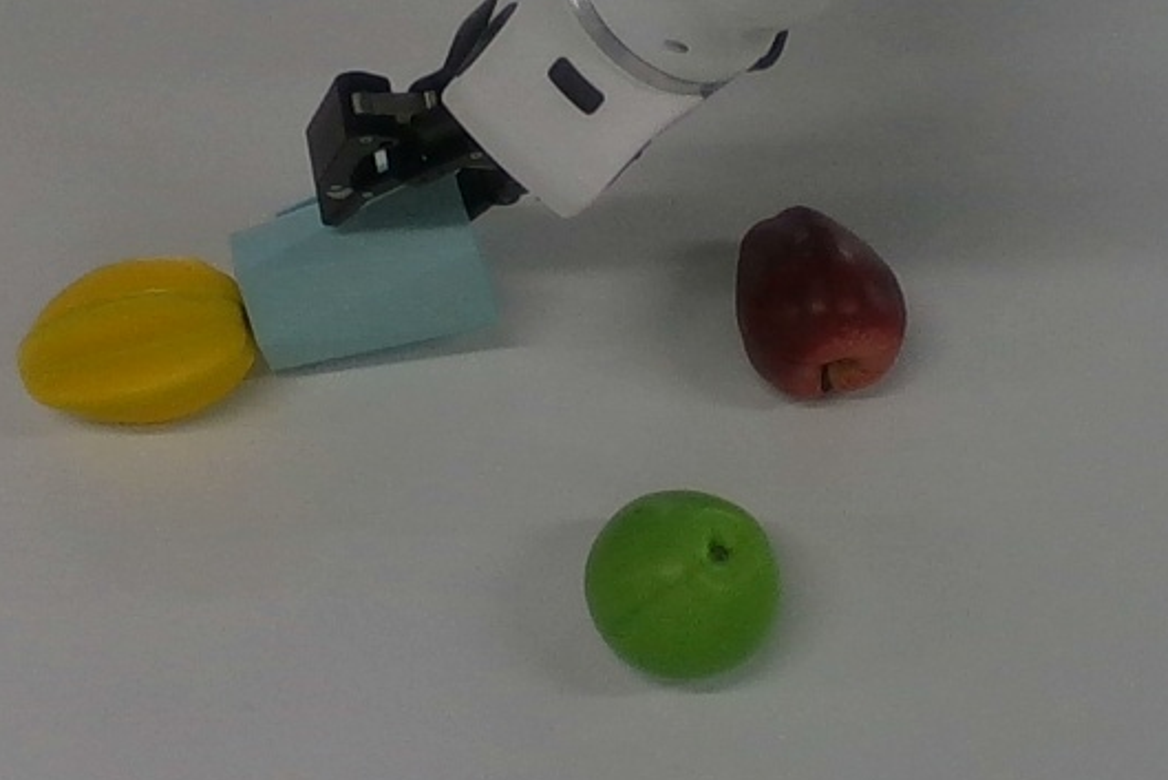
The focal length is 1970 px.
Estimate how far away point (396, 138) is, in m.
0.810
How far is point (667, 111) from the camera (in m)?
0.697
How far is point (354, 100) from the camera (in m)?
0.765
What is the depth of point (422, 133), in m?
0.780
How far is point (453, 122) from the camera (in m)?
0.775
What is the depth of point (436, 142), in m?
0.791
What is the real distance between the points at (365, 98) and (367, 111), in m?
0.006
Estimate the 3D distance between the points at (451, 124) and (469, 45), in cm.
3.8
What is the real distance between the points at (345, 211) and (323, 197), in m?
0.011
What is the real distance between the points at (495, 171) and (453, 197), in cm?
3.6
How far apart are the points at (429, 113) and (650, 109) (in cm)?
11.7
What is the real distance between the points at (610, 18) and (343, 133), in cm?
14.8
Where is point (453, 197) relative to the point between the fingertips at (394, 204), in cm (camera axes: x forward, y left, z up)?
1.6, -2.5, 0.5
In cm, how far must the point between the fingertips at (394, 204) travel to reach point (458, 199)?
3.1
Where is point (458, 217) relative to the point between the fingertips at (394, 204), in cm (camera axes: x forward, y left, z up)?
1.4, -2.7, -0.5
